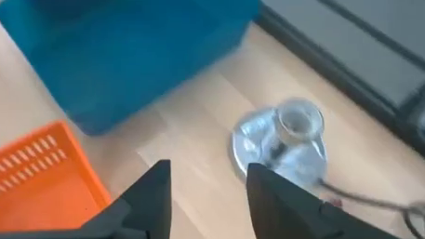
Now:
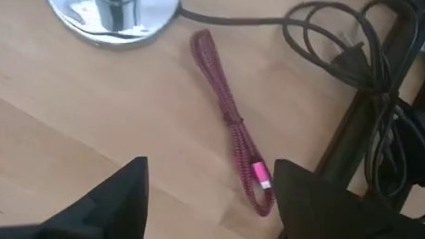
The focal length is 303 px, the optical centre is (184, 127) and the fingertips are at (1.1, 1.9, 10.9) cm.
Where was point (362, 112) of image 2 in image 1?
out of view
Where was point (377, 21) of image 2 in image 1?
out of view
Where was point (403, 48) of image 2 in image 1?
out of view
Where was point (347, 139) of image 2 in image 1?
out of view
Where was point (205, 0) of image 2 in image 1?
[340, 179]
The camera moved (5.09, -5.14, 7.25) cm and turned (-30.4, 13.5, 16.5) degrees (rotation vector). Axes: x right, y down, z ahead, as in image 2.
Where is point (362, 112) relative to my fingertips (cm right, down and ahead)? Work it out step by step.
In image 1: out of view, so can't triangulate
Estimated depth ≈ 24.6 cm
Right of the camera = (x - centre x) * depth / focal length = (362 - 184) * 24.6 / 303 = 14.5 cm
Down from the camera = (y - centre y) * depth / focal length = (112 - 127) * 24.6 / 303 = -1.2 cm
Offset = (right, down, depth) - fingertips = (14.5, -1.2, 24.6) - (1.1, 1.9, 10.9) = (13.4, -3.1, 13.7) cm
Would closing now pinch that exact spot? no
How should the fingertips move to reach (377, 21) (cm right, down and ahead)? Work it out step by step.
In image 1: out of view, so can't triangulate
Estimated depth ≈ 25.8 cm
Right of the camera ≈ 16.6 cm
Down from the camera ≈ -9.1 cm
Offset = (right, down, depth) - fingertips = (16.6, -9.1, 25.8) - (1.1, 1.9, 10.9) = (15.5, -11.0, 14.9) cm
Would closing now pinch that exact spot? no
